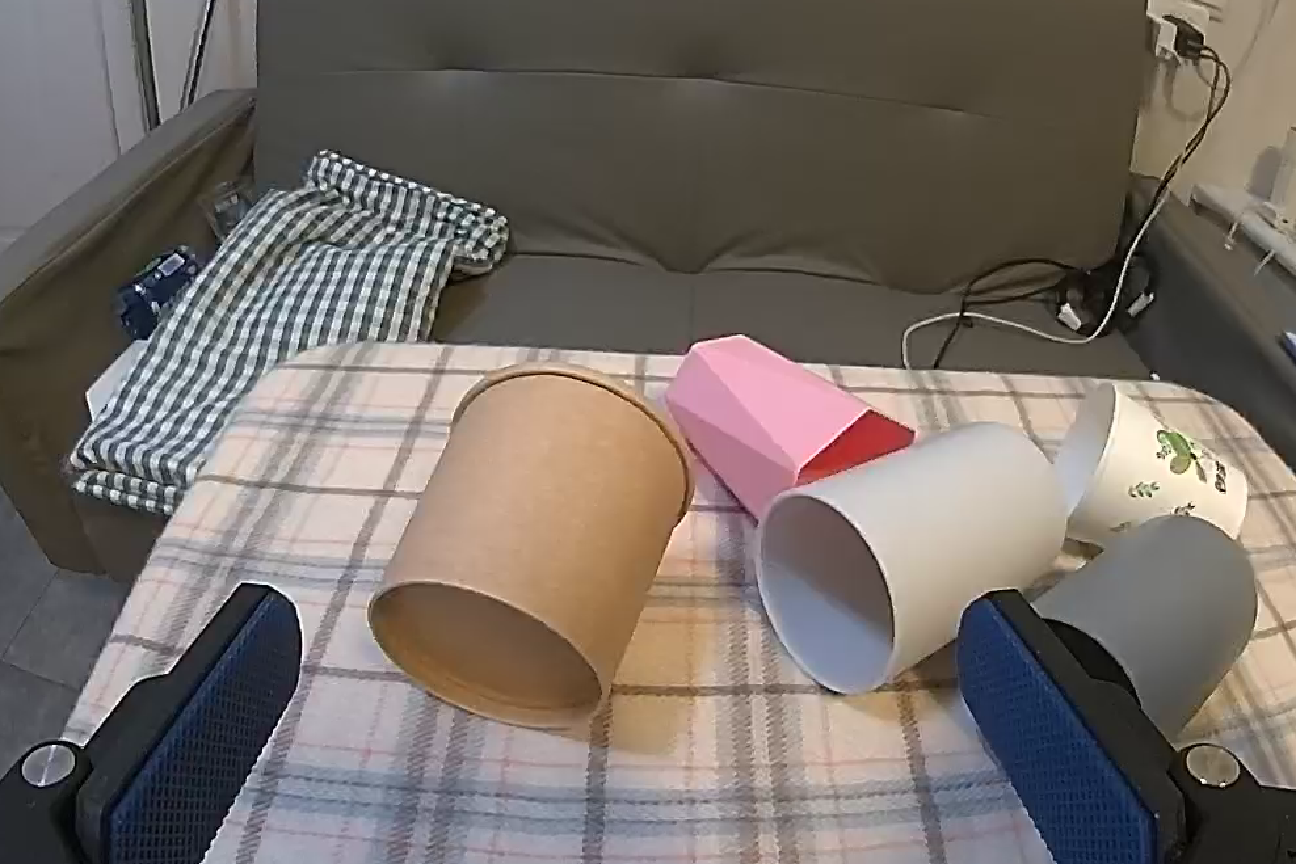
[request] Would denying that the brown paper cup at pixel (513, 589) is to the left of the white cup at pixel (878, 530) be a mistake?
[reply] yes
[request] In a horizontally flipped copy of this photo, which side would the brown paper cup at pixel (513, 589) be on compared with the white cup at pixel (878, 530), right or left?
[reply] right
